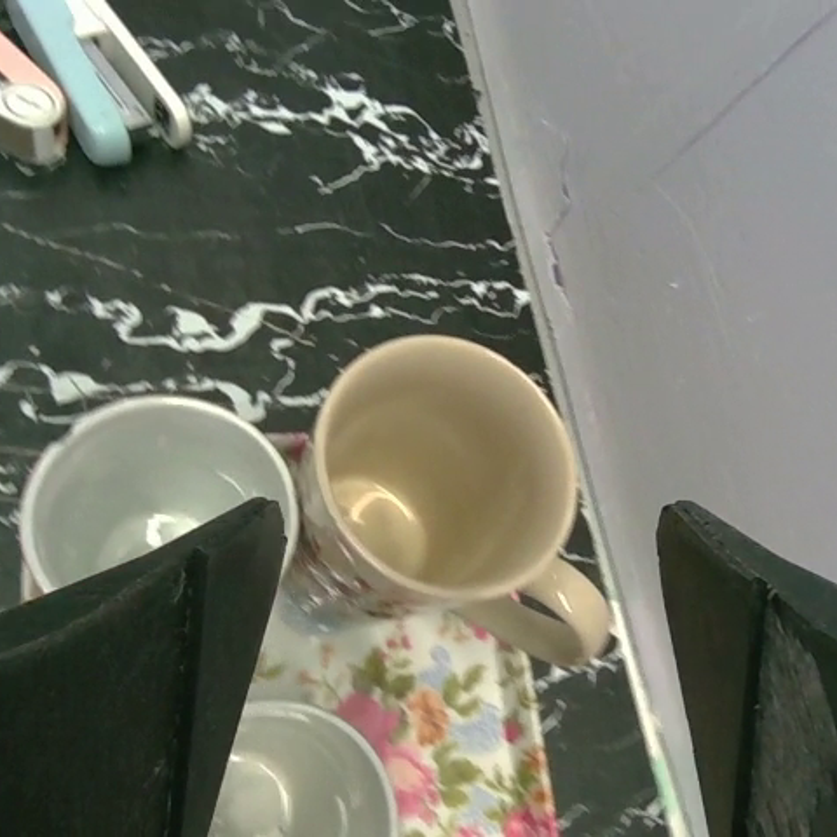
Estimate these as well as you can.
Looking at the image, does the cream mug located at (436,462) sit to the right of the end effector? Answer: No
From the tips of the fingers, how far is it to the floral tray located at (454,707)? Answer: ~24 cm
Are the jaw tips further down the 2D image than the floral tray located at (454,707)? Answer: No
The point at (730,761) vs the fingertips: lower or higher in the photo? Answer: Lower
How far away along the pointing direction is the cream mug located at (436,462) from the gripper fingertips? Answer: ~12 cm
